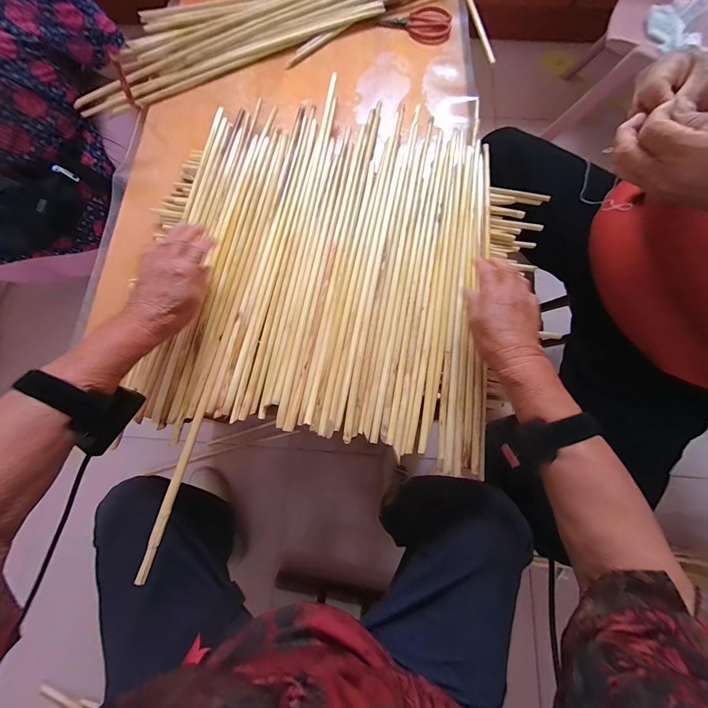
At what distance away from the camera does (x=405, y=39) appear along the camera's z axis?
0.607m

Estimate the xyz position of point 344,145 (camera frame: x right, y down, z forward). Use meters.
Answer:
(-0.015, -0.337, 0.517)

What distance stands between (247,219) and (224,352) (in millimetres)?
206

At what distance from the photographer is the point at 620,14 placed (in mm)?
812

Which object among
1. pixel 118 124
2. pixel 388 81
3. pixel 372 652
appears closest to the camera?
pixel 372 652

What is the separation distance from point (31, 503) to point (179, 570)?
8.94 inches

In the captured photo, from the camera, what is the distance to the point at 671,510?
783mm

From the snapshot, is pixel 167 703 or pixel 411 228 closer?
pixel 167 703

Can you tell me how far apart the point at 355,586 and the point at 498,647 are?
39.8 cm

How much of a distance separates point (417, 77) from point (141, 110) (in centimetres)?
49.5

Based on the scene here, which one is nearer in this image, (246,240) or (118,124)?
(246,240)

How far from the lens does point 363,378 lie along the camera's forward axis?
40.1cm

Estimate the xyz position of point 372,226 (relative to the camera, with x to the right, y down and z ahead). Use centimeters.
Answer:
(2.7, -18.6, 46.9)

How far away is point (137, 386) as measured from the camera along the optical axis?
1.294 ft

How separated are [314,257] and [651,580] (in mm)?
456

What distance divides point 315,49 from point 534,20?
4.032ft

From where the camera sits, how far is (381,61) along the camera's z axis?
594mm

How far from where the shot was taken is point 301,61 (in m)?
0.591

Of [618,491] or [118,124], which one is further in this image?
[118,124]

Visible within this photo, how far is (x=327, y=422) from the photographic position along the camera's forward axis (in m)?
0.376

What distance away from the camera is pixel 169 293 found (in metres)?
0.339

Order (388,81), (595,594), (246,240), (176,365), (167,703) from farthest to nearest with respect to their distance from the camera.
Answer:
(388,81) → (246,240) → (176,365) → (595,594) → (167,703)

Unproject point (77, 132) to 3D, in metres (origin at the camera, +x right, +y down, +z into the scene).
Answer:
(-0.536, -0.429, 0.620)
